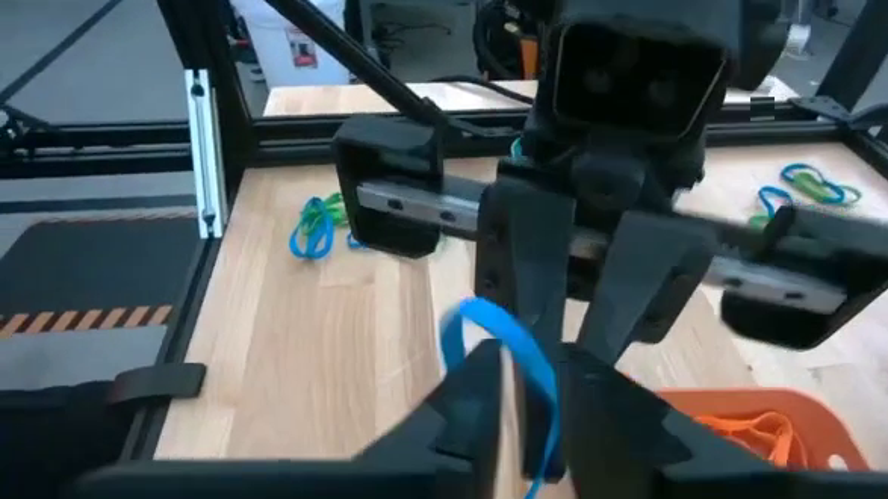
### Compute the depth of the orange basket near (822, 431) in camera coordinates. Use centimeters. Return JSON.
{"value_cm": 28.7}

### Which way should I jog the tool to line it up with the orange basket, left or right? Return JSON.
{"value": "right"}

